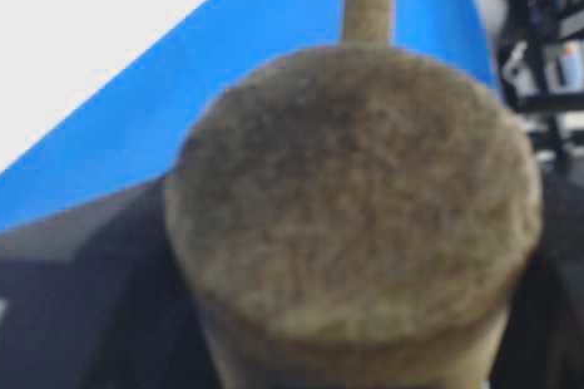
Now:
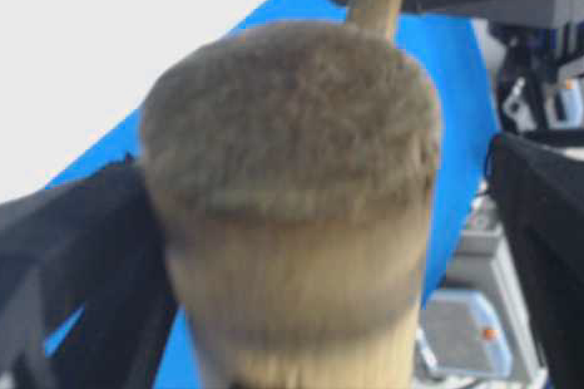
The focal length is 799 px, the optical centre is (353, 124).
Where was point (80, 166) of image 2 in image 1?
[55, 138]
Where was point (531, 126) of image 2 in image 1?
[532, 90]
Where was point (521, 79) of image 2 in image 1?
[523, 42]
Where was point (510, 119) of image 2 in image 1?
[510, 85]
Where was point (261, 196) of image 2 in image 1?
moved
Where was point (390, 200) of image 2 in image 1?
moved
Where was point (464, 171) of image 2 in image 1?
hidden
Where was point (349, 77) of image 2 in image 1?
moved
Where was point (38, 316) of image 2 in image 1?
on the gripper
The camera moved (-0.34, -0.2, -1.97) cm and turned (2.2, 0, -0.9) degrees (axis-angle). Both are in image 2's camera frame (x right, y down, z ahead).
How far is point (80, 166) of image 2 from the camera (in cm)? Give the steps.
Match in image 1: (55, 138)
Lens distortion: small
With the camera's turn undone = (55, 138) rotated by (-2.2, 0, 0.9) degrees = (54, 164)
Shift in x = 54 - 80 = -26 px
Pixels from centre = 54 - 353 = -299 px
Depth = (focal length * move right - pixels from centre * move ahead) / shift = (799 * (-0.34) - (-299) * (-1.97)) / (-26) = (-271.66 - 589.03) / (-26) = -860.69 / (-26) = 33.1 cm
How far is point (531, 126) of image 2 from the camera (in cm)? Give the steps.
Match in image 1: (532, 90)
Lens distortion: small
With the camera's turn undone = (532, 90) rotated by (-2.2, 0, 0.9) degrees = (532, 124)
Shift in y = 124 - 126 = -2 px, too small to triangulate
Depth by eye: about 87.3 cm
